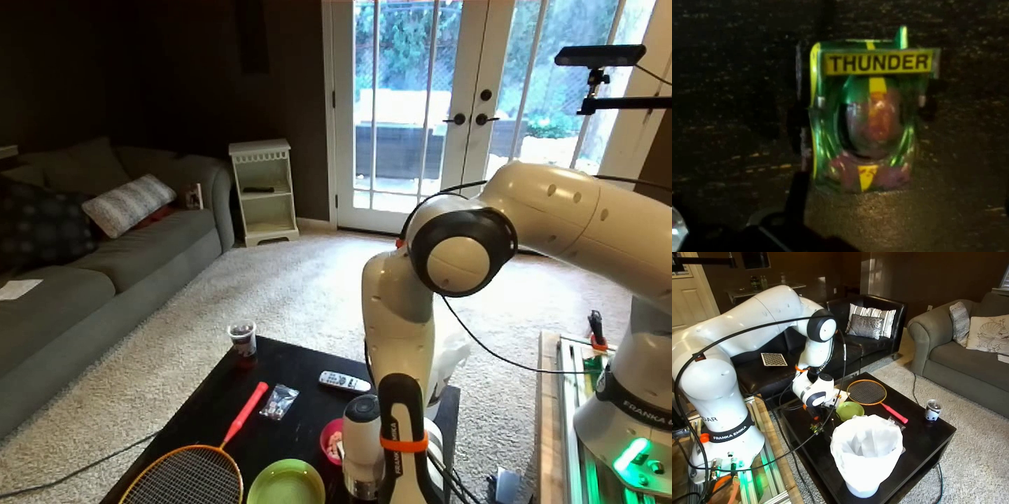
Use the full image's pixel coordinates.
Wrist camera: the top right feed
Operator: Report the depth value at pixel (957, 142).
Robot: 21.5 cm
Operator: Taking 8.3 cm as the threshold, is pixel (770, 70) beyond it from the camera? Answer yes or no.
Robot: yes
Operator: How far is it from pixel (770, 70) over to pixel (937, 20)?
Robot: 9.3 cm
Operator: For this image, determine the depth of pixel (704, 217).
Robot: 20.1 cm
